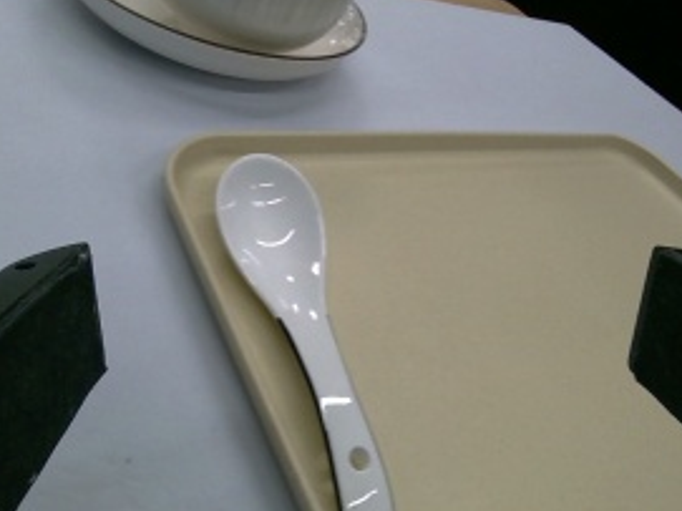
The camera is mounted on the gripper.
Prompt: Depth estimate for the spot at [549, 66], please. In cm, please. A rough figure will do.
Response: Maybe 52 centimetres.

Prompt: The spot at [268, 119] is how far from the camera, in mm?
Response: Approximately 278 millimetres.

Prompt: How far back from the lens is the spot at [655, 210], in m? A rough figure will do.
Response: 0.38 metres, roughly.

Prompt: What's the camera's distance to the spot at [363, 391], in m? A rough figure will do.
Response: Roughly 0.18 metres from the viewpoint.

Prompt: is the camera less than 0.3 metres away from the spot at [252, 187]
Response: yes

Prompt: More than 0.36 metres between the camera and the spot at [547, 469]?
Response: no

